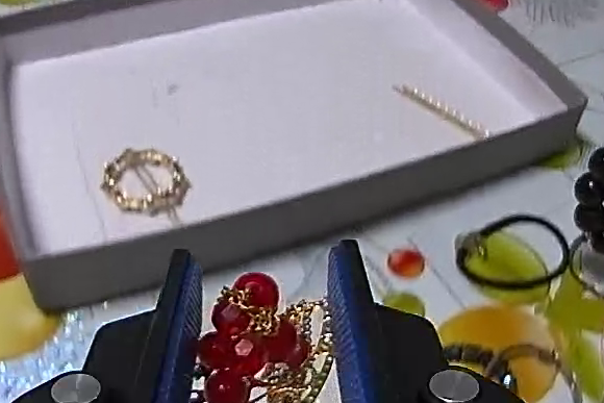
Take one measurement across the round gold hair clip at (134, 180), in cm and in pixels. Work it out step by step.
True span ≈ 4.3 cm
Opposite edges: (102, 179), (190, 183)
Span in the image = √((190 − 102)² + (183 − 179)²) = 88 px
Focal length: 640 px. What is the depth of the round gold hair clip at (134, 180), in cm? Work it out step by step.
Distance = focal length × true span / span in the image = 640 × 4.3 / 88 = 31.3 cm
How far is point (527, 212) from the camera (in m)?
0.306
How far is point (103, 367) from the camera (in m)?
0.090
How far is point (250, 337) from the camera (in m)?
0.138
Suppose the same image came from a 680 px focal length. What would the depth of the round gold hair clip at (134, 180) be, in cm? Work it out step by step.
Distance = focal length × true span / span in the image = 680 × 4.3 / 88 = 33.2 cm
